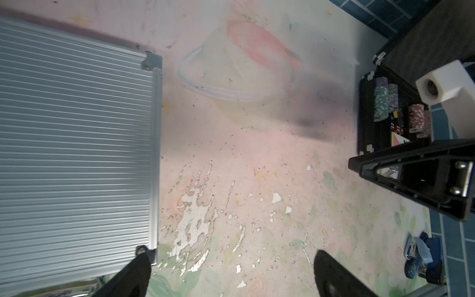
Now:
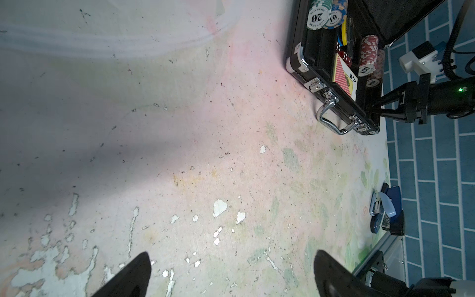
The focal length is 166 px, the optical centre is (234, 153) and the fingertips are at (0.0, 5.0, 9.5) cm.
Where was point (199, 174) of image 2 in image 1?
[267, 172]
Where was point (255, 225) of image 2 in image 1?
[297, 220]
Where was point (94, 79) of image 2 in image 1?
[228, 110]
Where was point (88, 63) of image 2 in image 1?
[227, 103]
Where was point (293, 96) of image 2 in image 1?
[334, 135]
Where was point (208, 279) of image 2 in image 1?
[263, 244]
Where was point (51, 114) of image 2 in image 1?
[210, 124]
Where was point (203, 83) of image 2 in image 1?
[277, 119]
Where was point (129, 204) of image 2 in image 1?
[231, 178]
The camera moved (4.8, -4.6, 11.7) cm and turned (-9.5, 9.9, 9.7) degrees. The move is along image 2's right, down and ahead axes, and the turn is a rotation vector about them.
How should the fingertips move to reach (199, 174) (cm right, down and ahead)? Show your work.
Match in image 1: (267, 172)
Lens distortion: small
Corrected for the turn = (267, 172) rotated by (9.5, -9.9, -9.7) degrees = (238, 141)
Parallax in x = 238 − 199 = 39 px
Pixels from centre = 238 − 234 = 4 px
Depth = (focal length × move right − pixels from centre × move ahead) ÷ parallax = (166 × 4.8 − 4 × 11.7) ÷ 39 = (796.8 − 46.8) ÷ 39 = 750 ÷ 39 = 19.2 cm
Right of the camera = (x − centre x) × depth ÷ focal length = (199 − 234) × 19.2 ÷ 166 = -4.0 cm
Down from the camera = (y − centre y) × depth ÷ focal length = (174 − 153) × 19.2 ÷ 166 = 2.4 cm
Offset = (right, down, depth) − fingertips = (-4.0, 2.4, 19.2) − (0.0, 5.0, 9.5) = (-4.0, -2.6, 9.7) cm
Would the fingertips close on that exact spot? no
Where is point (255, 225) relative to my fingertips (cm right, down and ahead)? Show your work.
Match in image 1: (297, 220)
Lens distortion: small
Corrected for the turn = (297, 220) rotated by (9.5, -9.9, -9.7) degrees = (271, 179)
Parallax in y = 179 − 225 = -46 px
Pixels from centre = 179 − 153 = 26 px
Depth = (focal length × move down − pixels from centre × move ahead) ÷ parallax = (166 × (-4.6) − 26 × 11.7) ÷ (-46) = (-763.6 − 304.2) ÷ (-46) = -1067.8 ÷ (-46) = 23.2 cm
Right of the camera ≈ 3.1 cm
Down from the camera ≈ 9.5 cm
Offset = (right, down, depth) − fingertips = (3.1, 9.5, 23.2) − (0.0, 5.0, 9.5) = (3.1, 4.5, 13.7) cm
Would the fingertips close on that exact spot? no
